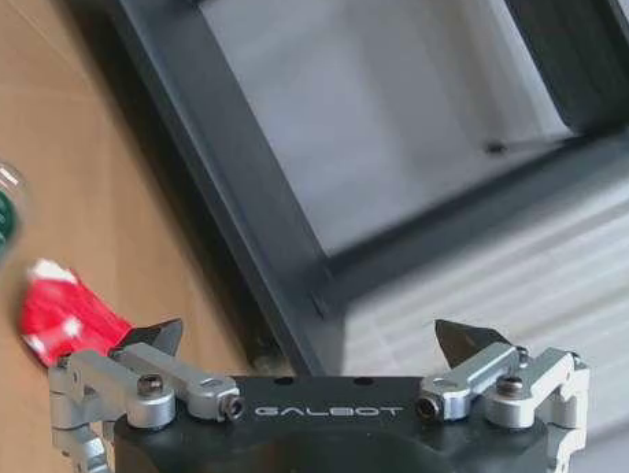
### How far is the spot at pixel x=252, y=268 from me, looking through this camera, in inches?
22.9 inches

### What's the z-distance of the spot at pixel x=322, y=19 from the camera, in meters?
0.950 meters

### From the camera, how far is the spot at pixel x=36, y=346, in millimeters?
313 millimeters

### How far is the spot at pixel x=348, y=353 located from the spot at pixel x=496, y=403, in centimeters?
79.2 centimeters

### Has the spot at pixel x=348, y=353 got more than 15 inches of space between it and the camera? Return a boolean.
True

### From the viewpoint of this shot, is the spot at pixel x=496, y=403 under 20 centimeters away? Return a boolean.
True

